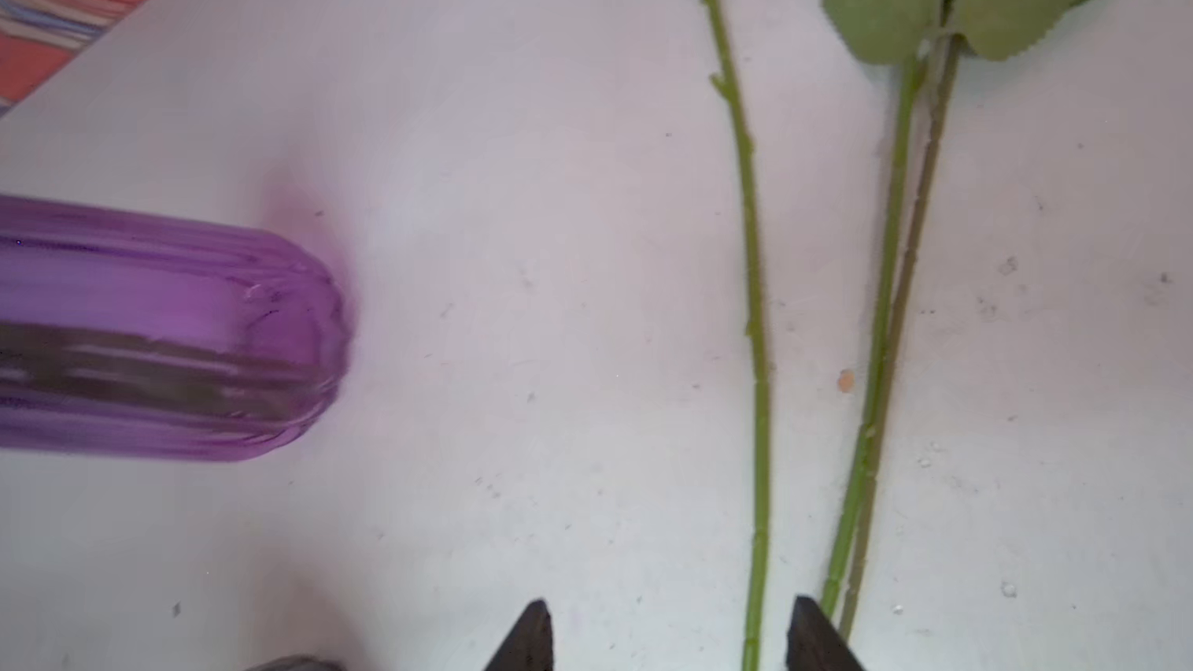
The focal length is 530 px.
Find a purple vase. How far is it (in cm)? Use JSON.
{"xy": [132, 333], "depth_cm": 19.6}
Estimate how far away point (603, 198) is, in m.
0.232
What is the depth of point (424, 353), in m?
0.256
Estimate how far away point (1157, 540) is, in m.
0.155
